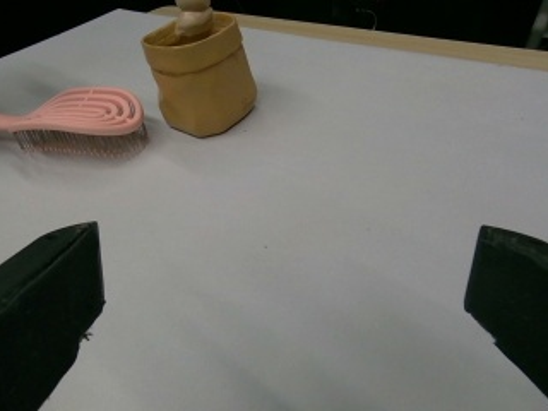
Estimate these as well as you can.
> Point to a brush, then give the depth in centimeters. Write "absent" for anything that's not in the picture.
[81, 117], 29.4 centimetres
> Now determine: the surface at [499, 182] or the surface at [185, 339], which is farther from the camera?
the surface at [499, 182]
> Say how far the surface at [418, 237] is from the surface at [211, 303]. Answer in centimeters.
12.1 centimetres
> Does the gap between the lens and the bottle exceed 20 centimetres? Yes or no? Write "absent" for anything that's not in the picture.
absent
